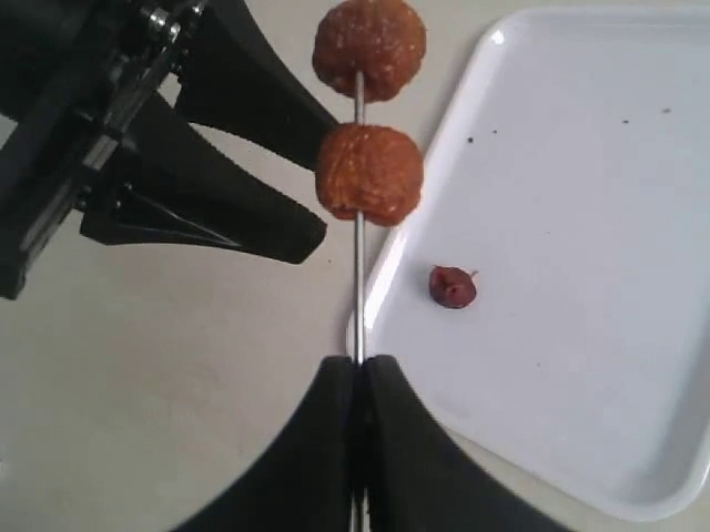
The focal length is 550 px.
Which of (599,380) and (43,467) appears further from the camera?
(43,467)

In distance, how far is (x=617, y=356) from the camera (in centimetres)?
26.6

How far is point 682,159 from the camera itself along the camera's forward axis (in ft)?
0.925

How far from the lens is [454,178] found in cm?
34.9

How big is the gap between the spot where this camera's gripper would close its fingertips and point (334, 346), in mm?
237

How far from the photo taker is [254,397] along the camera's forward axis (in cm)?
37.3

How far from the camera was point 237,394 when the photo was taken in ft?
1.254

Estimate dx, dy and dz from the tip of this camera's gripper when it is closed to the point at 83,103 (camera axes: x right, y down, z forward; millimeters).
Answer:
(-69, -69, 19)

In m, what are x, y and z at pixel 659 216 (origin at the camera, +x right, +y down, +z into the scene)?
(0.154, -0.014, 0.278)

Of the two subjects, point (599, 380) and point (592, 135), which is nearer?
point (599, 380)

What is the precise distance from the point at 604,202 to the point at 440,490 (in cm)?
26.3

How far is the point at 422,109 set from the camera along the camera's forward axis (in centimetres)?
38.5

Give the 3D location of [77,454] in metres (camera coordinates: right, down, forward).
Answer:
(-0.225, 0.171, 0.449)

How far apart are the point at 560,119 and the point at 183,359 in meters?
0.316

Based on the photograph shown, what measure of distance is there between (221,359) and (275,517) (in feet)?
1.160

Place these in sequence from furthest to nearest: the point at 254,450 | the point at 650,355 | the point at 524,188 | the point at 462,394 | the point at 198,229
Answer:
the point at 254,450, the point at 524,188, the point at 462,394, the point at 650,355, the point at 198,229

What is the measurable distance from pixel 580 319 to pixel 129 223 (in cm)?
21.9

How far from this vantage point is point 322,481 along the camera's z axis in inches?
2.82

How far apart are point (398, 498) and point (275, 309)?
0.330 metres

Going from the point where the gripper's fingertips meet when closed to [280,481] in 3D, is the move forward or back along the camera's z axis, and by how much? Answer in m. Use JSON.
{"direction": "back", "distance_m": 0.048}

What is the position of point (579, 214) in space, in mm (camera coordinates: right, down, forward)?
(123, -17, 299)

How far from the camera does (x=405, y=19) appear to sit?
0.388ft

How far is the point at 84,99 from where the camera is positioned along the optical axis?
0.455 ft

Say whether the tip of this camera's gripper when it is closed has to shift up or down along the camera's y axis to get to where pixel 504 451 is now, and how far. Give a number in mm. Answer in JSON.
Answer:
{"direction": "down", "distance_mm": 70}

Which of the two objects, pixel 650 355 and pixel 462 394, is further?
pixel 462 394

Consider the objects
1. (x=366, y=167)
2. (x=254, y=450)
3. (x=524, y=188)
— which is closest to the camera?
(x=366, y=167)

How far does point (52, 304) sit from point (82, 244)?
0.065 meters
